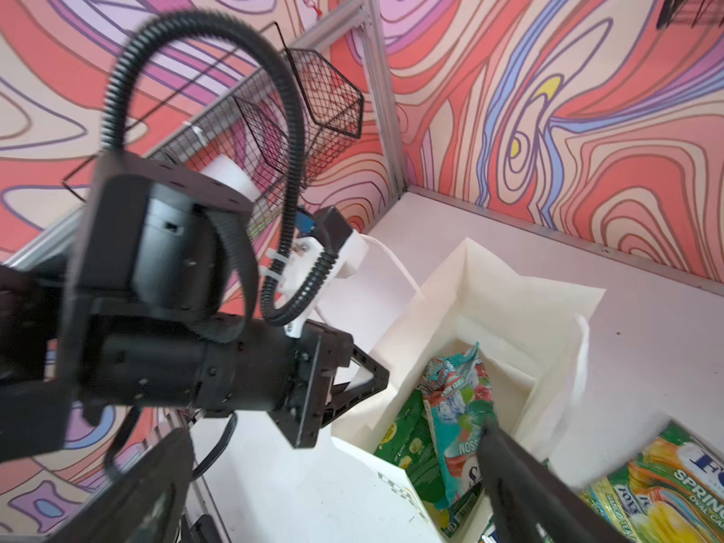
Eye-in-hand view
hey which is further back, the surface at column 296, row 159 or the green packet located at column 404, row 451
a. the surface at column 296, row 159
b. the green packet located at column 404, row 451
b.
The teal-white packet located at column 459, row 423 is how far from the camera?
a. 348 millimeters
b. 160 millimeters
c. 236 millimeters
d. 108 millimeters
a.
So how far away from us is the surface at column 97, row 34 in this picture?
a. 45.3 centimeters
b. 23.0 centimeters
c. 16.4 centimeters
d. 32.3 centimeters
d.
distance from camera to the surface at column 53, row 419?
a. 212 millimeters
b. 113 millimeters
b.
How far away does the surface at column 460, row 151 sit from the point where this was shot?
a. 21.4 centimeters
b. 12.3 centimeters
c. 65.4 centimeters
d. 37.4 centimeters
c.
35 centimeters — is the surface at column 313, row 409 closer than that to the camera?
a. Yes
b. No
a.
